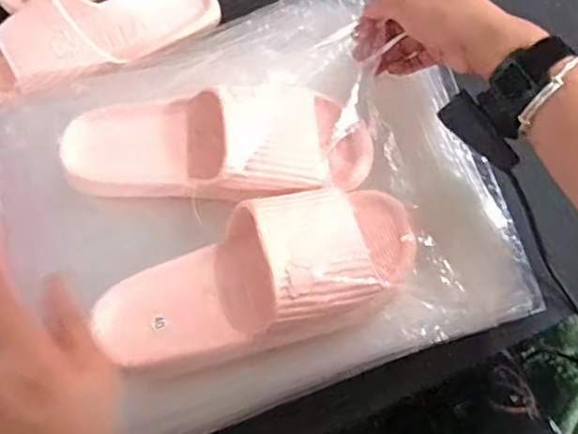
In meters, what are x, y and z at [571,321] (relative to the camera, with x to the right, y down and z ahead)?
(0.411, 0.152, 0.824)

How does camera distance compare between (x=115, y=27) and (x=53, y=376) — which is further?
(x=115, y=27)

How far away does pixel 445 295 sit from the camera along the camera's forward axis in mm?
434

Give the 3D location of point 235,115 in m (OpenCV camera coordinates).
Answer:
(-0.042, -0.081, 0.462)

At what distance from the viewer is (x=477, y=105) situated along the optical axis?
1.426ft

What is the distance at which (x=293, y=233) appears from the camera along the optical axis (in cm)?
42.0

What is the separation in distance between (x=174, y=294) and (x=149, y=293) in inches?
0.73

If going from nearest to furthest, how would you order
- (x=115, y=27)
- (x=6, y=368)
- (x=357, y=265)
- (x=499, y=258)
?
(x=6, y=368) < (x=357, y=265) < (x=499, y=258) < (x=115, y=27)

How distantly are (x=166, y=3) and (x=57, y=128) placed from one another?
19.0 centimetres

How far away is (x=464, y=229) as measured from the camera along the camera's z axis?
1.566ft

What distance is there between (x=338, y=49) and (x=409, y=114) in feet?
0.279

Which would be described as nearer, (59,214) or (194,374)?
(194,374)

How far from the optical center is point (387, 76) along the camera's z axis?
0.508 metres

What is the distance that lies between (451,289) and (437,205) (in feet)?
0.254

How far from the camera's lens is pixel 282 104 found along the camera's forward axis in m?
0.483

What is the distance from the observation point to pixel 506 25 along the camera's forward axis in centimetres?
40.1

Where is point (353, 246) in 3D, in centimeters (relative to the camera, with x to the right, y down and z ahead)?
(4.8, 2.2, 43.2)

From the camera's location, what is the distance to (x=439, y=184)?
0.486 metres

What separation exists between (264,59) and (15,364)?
1.059ft

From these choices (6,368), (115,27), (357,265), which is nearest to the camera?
(6,368)

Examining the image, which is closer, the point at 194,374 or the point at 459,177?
the point at 194,374

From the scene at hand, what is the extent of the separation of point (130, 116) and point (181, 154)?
0.056 metres

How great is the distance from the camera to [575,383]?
82.2cm
